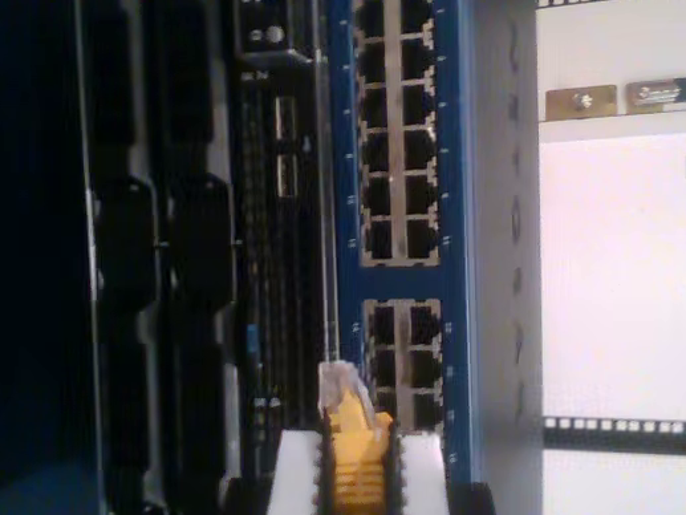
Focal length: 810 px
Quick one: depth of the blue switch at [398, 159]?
approx. 25.9cm
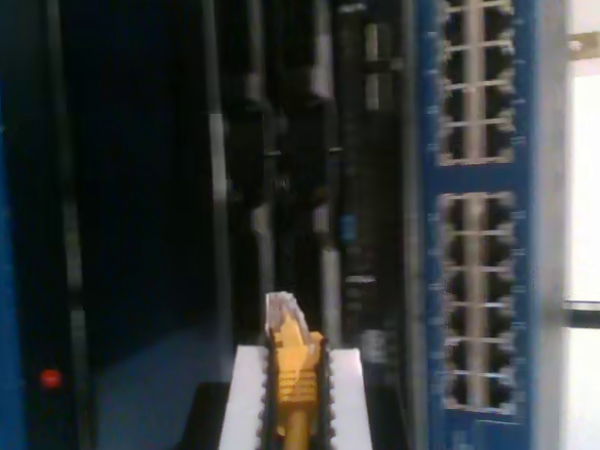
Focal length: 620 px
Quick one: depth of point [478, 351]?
approx. 24.7cm
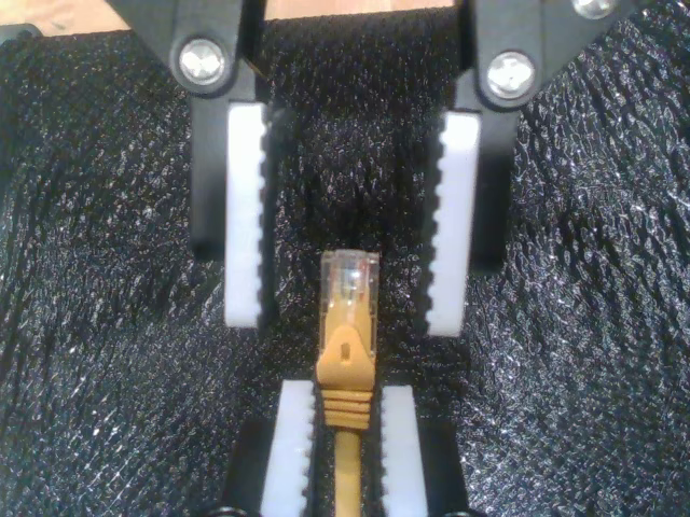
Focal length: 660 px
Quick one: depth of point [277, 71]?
approx. 42.0cm
